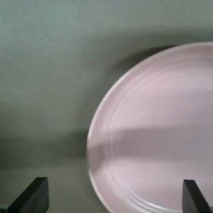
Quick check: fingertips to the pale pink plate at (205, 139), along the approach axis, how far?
5.7 cm.
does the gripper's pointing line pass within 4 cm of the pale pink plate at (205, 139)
Nope.
